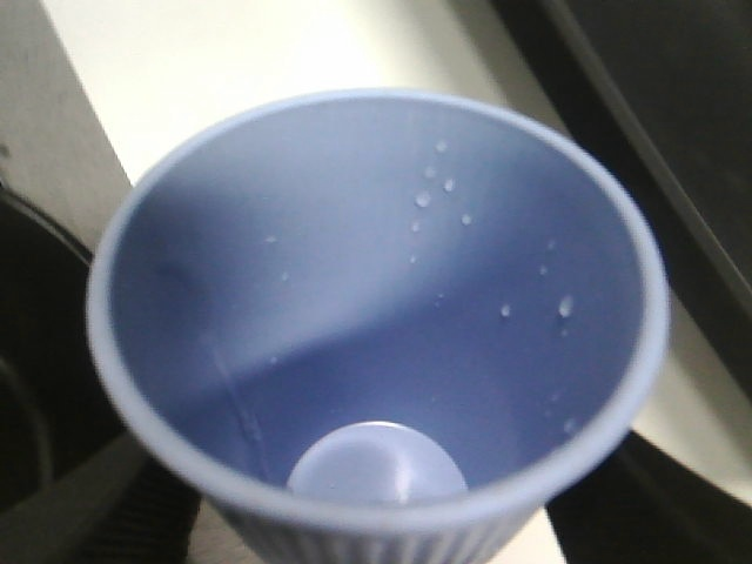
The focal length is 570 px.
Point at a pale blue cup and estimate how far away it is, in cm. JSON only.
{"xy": [376, 306], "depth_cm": 15.8}
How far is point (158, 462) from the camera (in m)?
0.09
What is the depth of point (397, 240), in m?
0.15
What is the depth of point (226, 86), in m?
0.40
